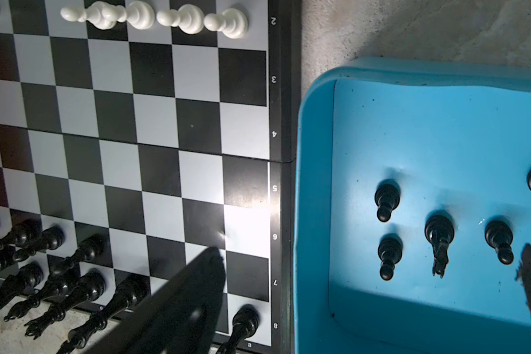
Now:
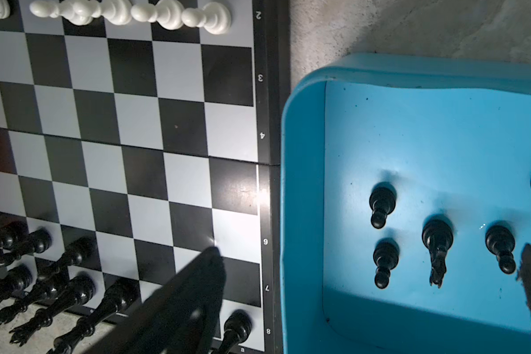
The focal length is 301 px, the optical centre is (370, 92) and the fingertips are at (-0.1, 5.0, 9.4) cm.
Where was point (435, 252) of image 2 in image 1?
[438, 244]
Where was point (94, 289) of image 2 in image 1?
[105, 285]
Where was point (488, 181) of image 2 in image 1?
[486, 178]
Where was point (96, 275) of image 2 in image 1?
[107, 271]
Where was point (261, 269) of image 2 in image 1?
[270, 264]
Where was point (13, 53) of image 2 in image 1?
[37, 56]
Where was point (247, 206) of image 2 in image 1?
[258, 202]
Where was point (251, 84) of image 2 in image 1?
[265, 85]
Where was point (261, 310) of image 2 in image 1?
[269, 305]
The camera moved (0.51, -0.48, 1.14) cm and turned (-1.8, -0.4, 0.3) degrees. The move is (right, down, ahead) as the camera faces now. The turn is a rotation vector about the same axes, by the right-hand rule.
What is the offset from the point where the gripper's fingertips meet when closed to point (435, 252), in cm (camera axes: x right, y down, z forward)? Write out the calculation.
In image 1: (438, 244)
Lens distortion: small
Corrected for the turn = (438, 244) rotated by (1.8, 0.4, -0.3) degrees = (440, 232)
Shift in y = 232 - 252 = -20 px
Pixels from centre = 232 - 92 = 140 px
Depth = (focal length × move down - pixels from centre × move ahead) / shift = (301 × (-0.48) - 140 × 1.14) / (-20) = (-144.48 - 159.6) / (-20) = -304.08 / (-20) = 15.2 cm
Right of the camera ≈ 3.3 cm
Down from the camera ≈ 7.6 cm
From the fingertips = (right, down, depth) - fingertips = (3.3, 7.6, 15.2) - (-0.1, 5.0, 9.4) = (3.4, 2.6, 5.8) cm
Would the fingertips close on that exact spot? no
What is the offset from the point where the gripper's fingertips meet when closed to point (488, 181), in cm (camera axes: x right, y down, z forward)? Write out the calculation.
In image 1: (486, 178)
Lens distortion: small, but non-square pixels can throw off triangulation
Estimated depth ≈ 16.7 cm
Right of the camera ≈ 6.6 cm
Down from the camera ≈ 4.6 cm
From the fingertips = (right, down, depth) - fingertips = (6.6, 4.6, 16.7) - (-0.1, 5.0, 9.4) = (6.7, -0.4, 7.3) cm
Would the fingertips close on that exact spot? no
